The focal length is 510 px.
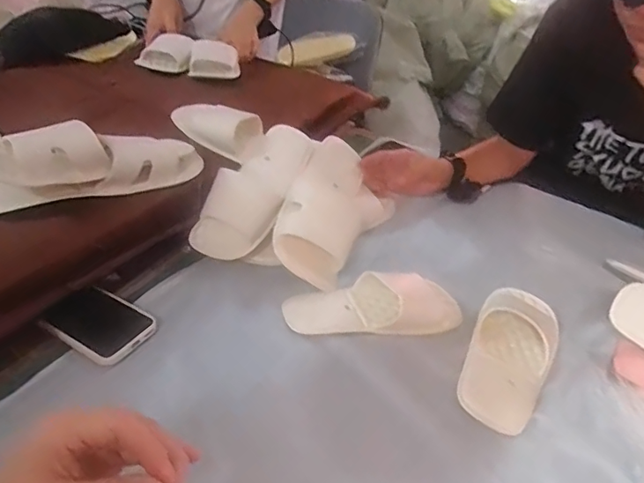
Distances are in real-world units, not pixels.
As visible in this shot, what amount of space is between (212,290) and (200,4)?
72.5 centimetres

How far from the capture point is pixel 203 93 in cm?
104.5

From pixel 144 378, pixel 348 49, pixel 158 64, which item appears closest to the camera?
pixel 144 378

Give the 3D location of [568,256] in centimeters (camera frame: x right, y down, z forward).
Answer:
(39.4, 2.5, 84.3)

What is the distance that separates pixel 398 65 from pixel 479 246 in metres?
1.169

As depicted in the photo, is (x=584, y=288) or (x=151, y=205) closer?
(x=151, y=205)

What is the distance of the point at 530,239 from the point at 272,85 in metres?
0.606

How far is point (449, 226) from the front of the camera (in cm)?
86.8

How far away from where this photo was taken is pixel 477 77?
2.620 meters

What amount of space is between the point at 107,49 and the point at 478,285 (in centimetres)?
85.0

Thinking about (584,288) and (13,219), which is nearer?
(13,219)

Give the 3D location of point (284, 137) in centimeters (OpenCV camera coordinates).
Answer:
(-5.7, -15.9, 77.5)

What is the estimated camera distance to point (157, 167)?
65.0cm

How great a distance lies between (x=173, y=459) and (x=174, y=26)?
970mm

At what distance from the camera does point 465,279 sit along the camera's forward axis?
2.545 feet

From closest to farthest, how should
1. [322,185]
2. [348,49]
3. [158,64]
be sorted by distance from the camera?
[322,185]
[158,64]
[348,49]

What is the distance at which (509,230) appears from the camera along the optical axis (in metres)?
0.880

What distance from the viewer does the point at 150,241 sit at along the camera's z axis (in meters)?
0.666

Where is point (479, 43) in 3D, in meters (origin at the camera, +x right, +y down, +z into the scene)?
(0.790, -0.997, 2.625)

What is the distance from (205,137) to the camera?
2.589 feet

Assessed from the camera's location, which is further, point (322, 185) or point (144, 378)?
point (322, 185)

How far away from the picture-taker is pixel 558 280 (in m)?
0.798

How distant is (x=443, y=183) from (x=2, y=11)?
3.020 feet
